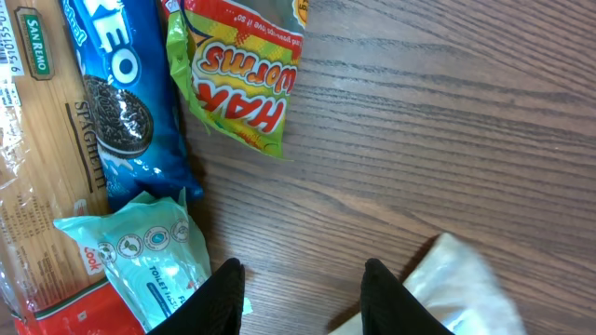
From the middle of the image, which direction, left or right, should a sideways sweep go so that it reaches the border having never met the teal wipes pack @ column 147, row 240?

right

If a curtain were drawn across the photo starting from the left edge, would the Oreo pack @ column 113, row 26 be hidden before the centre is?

yes

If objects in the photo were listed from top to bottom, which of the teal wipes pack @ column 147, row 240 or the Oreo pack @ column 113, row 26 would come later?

the teal wipes pack

